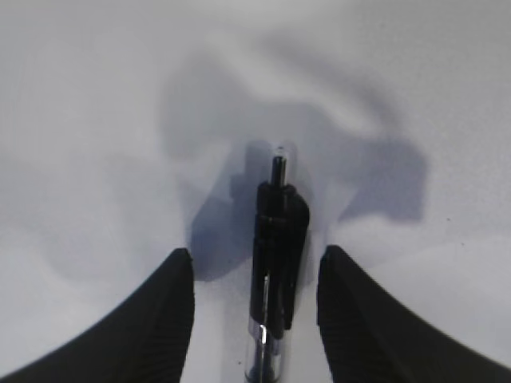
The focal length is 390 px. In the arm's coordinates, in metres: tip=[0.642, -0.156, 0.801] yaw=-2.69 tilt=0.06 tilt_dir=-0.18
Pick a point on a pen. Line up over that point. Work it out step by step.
Pen: at (283, 211)
Where the gripper would land: (253, 258)
Gap right in the picture ≈ 0.008 m
Gap up in the picture ≈ 0.017 m
Picture right, in the arm's axes = (cos(yaw), sin(yaw)) = (cos(-2.69), sin(-2.69)) = (-0.900, -0.436)
Picture up, in the arm's axes = (-sin(yaw), cos(yaw)) = (0.436, -0.900)
Move = gap right · picture right + gap up · picture up = 0.008 · (-0.900, -0.436) + 0.017 · (0.436, -0.900) = (0.000, -0.019) m
Target = tip + move = (0.642, -0.156) + (0.000, -0.019) = (0.642, -0.175) m
Distance to move = √(0.000² + (-0.019)²) = 0.019 m
Lined up before the move (within 0.02 m)? 0.019 < 0.02, so yes
